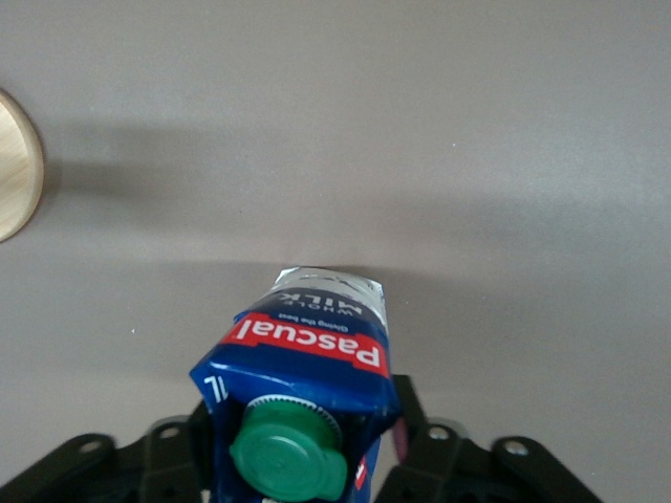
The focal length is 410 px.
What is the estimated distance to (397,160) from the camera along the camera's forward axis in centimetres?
29.0

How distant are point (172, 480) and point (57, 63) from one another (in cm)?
30.6

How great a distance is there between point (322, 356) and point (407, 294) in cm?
18.3

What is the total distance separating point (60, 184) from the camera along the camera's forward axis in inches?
11.45

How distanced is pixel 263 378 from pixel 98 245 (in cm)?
24.0

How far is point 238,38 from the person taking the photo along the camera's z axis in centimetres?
27.6

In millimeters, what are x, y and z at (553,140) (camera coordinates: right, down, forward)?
(154, -83, 289)

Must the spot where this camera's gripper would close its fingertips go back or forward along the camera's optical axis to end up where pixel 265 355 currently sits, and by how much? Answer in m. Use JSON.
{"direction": "back", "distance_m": 0.035}

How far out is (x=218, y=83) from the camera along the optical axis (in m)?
0.28

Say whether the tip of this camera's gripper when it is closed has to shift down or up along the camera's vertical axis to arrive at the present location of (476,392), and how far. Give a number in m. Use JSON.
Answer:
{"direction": "down", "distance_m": 0.046}

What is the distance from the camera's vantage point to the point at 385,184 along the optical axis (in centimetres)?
29.3

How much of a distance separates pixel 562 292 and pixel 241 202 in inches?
9.86

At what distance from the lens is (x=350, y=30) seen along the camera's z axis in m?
0.28

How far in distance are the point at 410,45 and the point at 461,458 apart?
262mm

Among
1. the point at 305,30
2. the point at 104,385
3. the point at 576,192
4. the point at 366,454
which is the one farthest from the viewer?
the point at 104,385

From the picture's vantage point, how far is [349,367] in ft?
0.43

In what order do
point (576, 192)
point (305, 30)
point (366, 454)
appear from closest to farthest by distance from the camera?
point (366, 454)
point (305, 30)
point (576, 192)

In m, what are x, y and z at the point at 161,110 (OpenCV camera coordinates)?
(-0.124, -0.102, 0.283)

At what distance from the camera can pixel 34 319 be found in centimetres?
30.7

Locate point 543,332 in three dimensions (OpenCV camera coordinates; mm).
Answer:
(159, 60, 313)

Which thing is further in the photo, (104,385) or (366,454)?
(104,385)

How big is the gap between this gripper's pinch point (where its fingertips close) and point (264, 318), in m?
0.04

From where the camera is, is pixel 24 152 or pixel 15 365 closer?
pixel 24 152

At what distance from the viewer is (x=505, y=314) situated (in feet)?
1.02

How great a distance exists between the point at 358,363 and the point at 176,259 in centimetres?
21.1

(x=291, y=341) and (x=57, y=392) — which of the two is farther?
(x=57, y=392)

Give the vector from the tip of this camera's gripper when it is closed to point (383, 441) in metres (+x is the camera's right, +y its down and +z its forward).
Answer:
(0.047, 0.089, 0.166)
